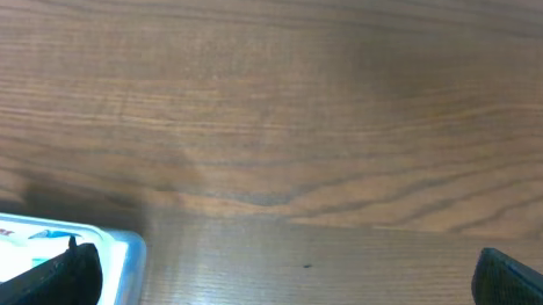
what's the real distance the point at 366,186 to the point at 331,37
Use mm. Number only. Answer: 147
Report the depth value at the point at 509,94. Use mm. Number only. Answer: 337
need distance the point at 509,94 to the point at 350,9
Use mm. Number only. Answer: 170
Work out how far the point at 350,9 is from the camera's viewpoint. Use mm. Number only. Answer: 366
